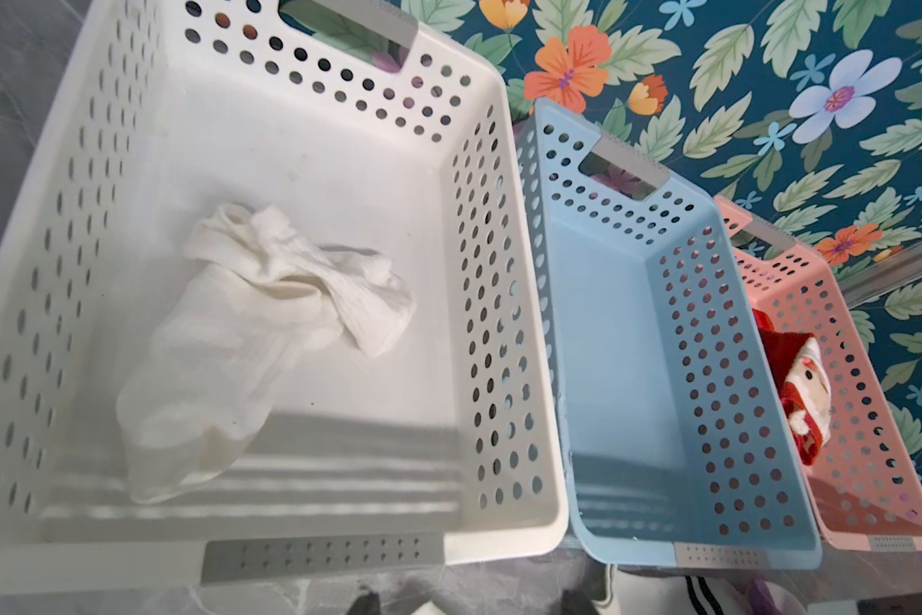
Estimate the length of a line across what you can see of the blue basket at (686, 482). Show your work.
Real size ≈ 29.5 cm
Opposite edges: (640, 155), (701, 566)
Size in the image = √((701 − 640)² + (566 − 155)²) = 416 px
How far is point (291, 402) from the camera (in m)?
0.244
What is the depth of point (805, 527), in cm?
30.6
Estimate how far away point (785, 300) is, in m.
0.547
